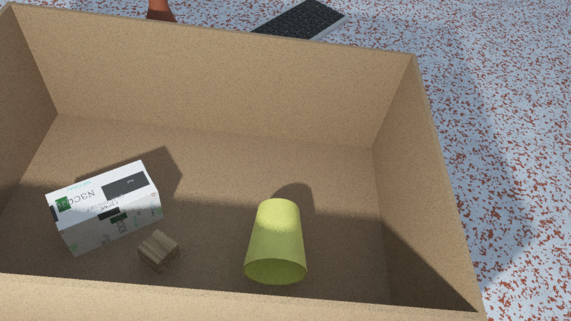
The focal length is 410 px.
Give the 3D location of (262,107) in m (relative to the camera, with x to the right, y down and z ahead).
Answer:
(-0.041, -0.093, 0.711)

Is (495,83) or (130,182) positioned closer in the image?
(130,182)

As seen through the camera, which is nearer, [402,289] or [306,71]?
[402,289]

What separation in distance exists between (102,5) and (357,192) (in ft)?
2.485

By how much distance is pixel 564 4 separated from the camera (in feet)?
4.191

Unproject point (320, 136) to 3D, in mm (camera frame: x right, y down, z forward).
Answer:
(65, -45, 764)

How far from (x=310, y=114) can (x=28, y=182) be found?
47.4 cm

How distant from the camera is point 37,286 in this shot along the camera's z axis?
34.4cm

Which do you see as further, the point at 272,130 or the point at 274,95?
the point at 272,130

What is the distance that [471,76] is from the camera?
97.7 centimetres

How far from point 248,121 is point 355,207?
0.247 m

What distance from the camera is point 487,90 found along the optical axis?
94.8cm

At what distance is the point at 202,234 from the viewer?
62.6 centimetres

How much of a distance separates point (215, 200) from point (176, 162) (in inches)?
4.12

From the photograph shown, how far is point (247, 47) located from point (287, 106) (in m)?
0.135

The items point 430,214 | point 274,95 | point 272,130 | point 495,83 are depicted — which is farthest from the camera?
point 495,83

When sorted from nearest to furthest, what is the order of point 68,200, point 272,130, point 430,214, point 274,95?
1. point 430,214
2. point 68,200
3. point 274,95
4. point 272,130

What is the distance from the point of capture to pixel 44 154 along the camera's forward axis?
68.3 centimetres

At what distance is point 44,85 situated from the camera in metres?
0.686

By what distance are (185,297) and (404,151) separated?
1.276 feet

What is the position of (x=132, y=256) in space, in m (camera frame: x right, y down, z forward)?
(-0.223, 0.140, 0.589)

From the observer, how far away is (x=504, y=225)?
0.709 meters

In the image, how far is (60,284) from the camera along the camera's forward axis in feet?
1.122
